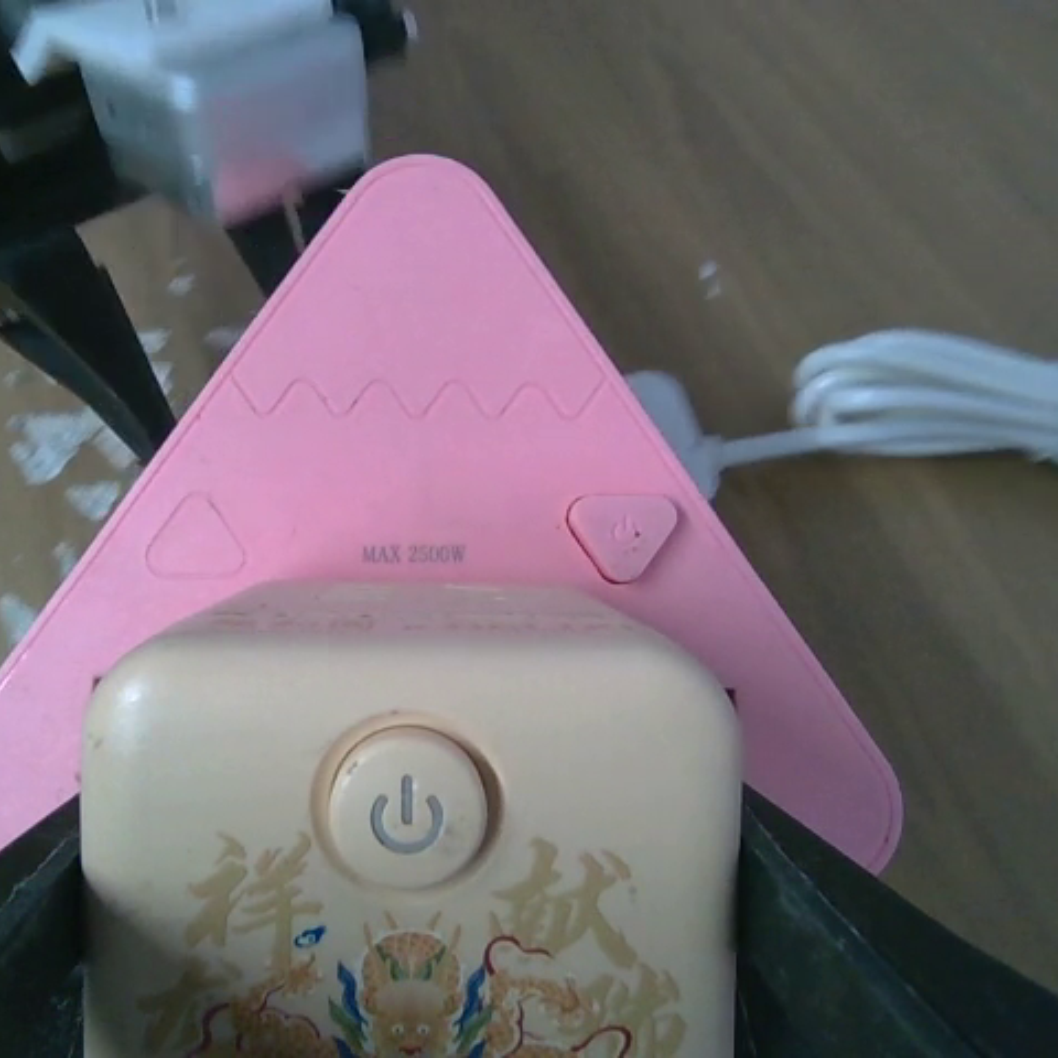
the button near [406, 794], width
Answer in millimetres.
13 mm
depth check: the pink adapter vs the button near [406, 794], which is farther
the pink adapter
